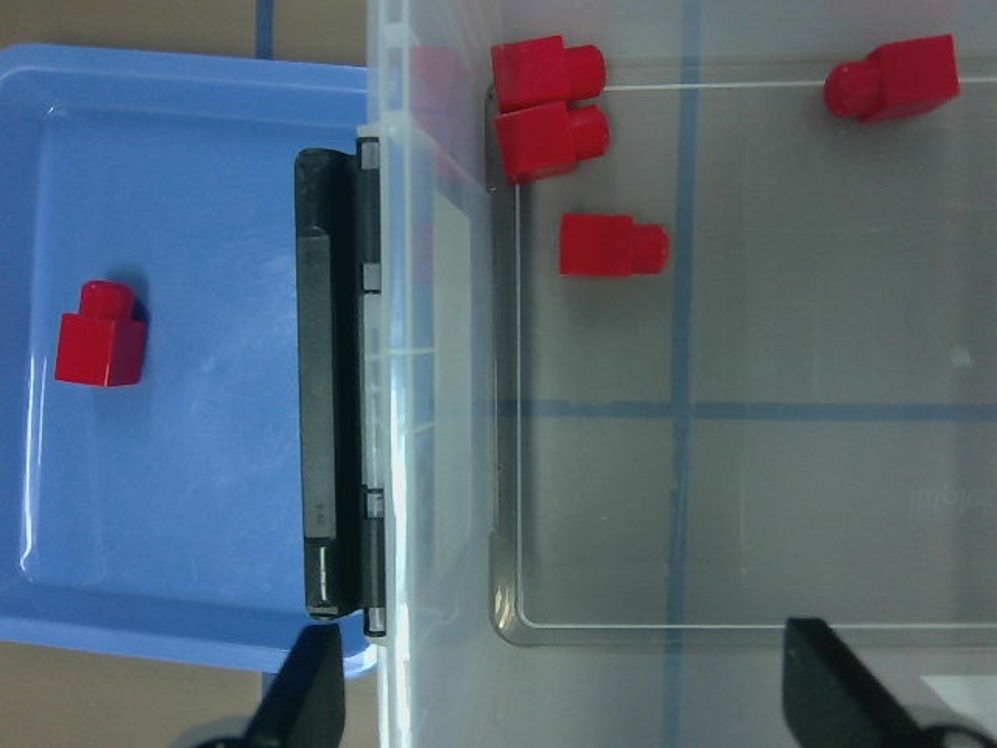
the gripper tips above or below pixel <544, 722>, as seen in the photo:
above
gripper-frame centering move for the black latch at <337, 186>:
0.073 m to the left, then 0.114 m up
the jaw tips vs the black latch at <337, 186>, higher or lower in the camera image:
lower
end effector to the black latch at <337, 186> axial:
0.111 m
